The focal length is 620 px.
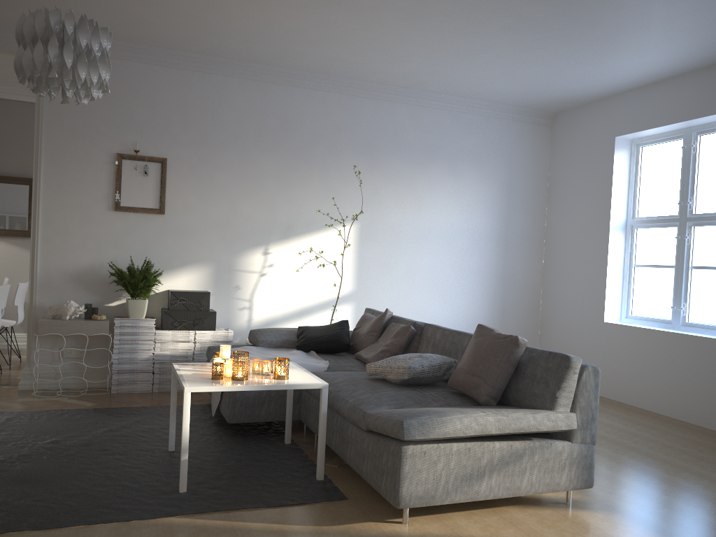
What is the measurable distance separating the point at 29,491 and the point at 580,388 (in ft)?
8.56

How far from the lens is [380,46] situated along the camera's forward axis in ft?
15.6

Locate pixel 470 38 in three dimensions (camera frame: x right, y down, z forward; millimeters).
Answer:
(811, -1735, 4479)

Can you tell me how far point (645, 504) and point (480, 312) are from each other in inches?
132

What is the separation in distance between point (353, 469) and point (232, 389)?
2.84ft

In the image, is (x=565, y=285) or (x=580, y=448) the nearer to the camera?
(x=580, y=448)

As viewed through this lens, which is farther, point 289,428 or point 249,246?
point 249,246

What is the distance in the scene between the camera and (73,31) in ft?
7.89

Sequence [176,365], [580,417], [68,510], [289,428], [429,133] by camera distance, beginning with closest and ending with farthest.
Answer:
[68,510] < [580,417] < [176,365] < [289,428] < [429,133]

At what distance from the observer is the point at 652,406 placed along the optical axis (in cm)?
521

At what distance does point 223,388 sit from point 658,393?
3.85m

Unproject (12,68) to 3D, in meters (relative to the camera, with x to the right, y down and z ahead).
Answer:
(-3.25, -1.98, 5.83)

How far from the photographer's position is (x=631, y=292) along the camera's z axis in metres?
5.77

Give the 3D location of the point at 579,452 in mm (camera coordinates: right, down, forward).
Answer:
(1057, 833, 2961)

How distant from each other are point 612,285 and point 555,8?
9.26 ft

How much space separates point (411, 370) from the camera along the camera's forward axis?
340cm

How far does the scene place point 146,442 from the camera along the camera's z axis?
3655 millimetres

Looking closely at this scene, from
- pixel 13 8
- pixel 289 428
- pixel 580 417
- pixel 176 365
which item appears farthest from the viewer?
pixel 13 8

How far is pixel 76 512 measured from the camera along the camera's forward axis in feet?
8.68

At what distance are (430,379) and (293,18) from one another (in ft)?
8.62

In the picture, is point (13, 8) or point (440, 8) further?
point (13, 8)

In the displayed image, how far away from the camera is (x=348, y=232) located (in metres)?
5.80

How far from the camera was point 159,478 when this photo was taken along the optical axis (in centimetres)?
309
